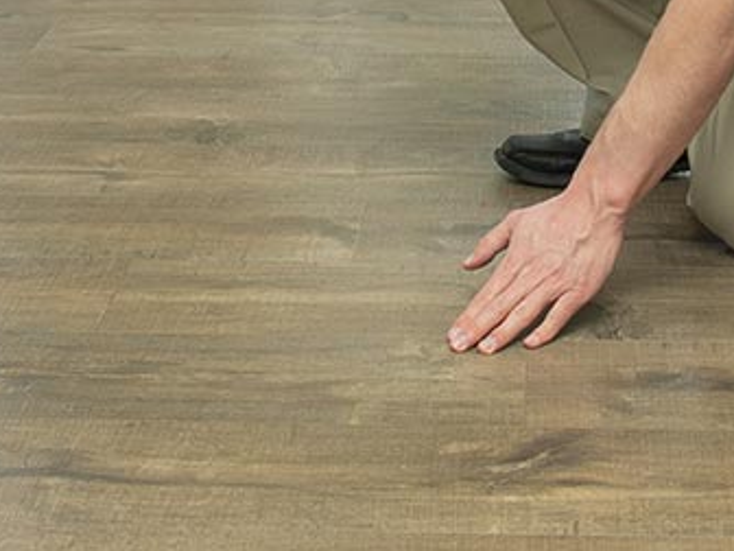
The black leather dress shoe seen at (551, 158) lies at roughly 104.8 in from the camera.
